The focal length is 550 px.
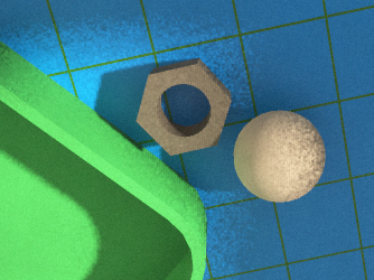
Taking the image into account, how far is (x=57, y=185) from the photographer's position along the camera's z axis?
285 millimetres

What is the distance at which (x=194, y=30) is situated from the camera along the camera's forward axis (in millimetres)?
263

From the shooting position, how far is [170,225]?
0.29 meters

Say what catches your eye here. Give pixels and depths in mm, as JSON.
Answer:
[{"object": "ball", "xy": [279, 156], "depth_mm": 234}, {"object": "nut", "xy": [171, 130], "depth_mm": 262}, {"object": "tray", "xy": [21, 242], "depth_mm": 295}]

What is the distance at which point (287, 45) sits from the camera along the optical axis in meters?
0.26

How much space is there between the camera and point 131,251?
0.29 metres

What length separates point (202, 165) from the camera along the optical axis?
28.1 centimetres

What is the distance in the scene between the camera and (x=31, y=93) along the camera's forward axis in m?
0.24
